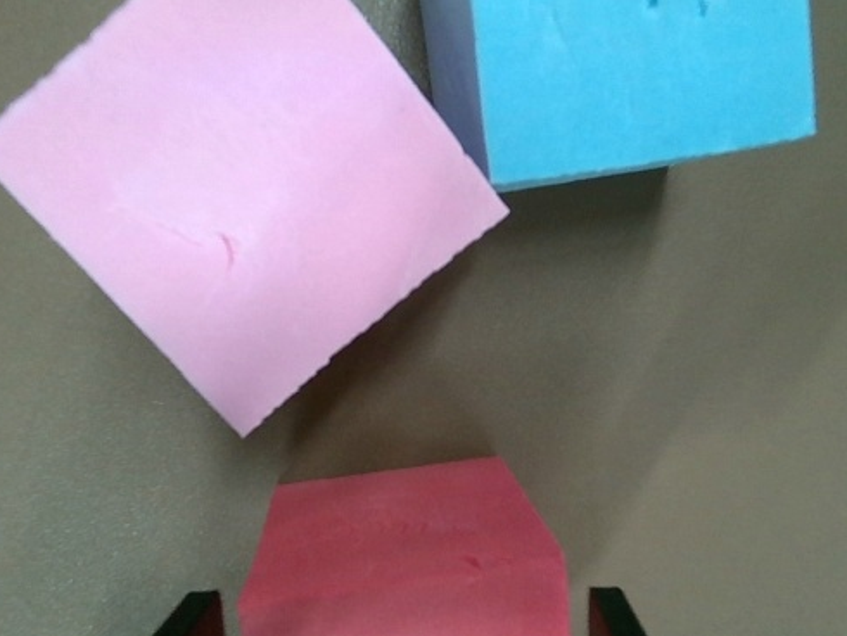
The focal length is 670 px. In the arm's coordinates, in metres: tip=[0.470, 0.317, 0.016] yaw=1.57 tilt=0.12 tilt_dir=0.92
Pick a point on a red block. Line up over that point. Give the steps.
Red block: pixel (412, 616)
Where the gripper would land: (406, 603)
Gap right in the picture ≈ 0.000 m
Gap up in the picture ≈ 0.019 m
Picture right, in the arm's axes = (cos(yaw), sin(yaw)) = (cos(1.57), sin(1.57)) = (0.001, 1.000)
Picture up, in the arm's axes = (-sin(yaw), cos(yaw)) = (-1.000, 0.001)
Move = gap right × picture right + gap up × picture up = 0.000 × (0.001, 1.000) + 0.019 × (-1.000, 0.001) = (-0.019, 0.000) m
Target = tip + move = (0.470, 0.317) + (-0.019, 0.000) = (0.451, 0.317) m
Length of the move = √((-0.019)² + 0.000²) = 0.019 m
Lined up before the move (within 0.02 m)? 0.019 < 0.02, so yes
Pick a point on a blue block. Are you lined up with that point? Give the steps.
Blue block: pixel (619, 49)
Where the gripper would land: (406, 603)
Gap right in the picture ≈ 0.036 m
Gap up in the picture ≈ 0.119 m
Picture right, in the arm's axes = (cos(yaw), sin(yaw)) = (cos(1.57), sin(1.57)) = (0.001, 1.000)
Picture up, in the arm's axes = (-sin(yaw), cos(yaw)) = (-1.000, 0.001)
Move = gap right × picture right + gap up × picture up = 0.036 × (0.001, 1.000) + 0.119 × (-1.000, 0.001) = (-0.119, 0.036) m
Target = tip + move = (0.470, 0.317) + (-0.119, 0.036) = (0.351, 0.353) m
Length of the move = √((-0.119)² + 0.036²) = 0.124 m
Lined up (within 0.02 m)? 0.124 ≥ 0.02, so no
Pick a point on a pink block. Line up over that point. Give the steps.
Pink block: pixel (239, 178)
Where the gripper would land: (406, 603)
Gap right in the picture ≈ -0.026 m
Gap up in the picture ≈ 0.098 m
Picture right, in the arm's axes = (cos(yaw), sin(yaw)) = (cos(1.57), sin(1.57)) = (0.001, 1.000)
Picture up, in the arm's axes = (-sin(yaw), cos(yaw)) = (-1.000, 0.001)
Move = gap right × picture right + gap up × picture up = -0.026 × (0.001, 1.000) + 0.098 × (-1.000, 0.001) = (-0.098, -0.026) m
Target = tip + move = (0.470, 0.317) + (-0.098, -0.026) = (0.372, 0.291) m
Length of the move = √((-0.098)² + (-0.026)²) = 0.101 m
Lined up before the move (within 0.02 m)? 0.101 ≥ 0.02, so no
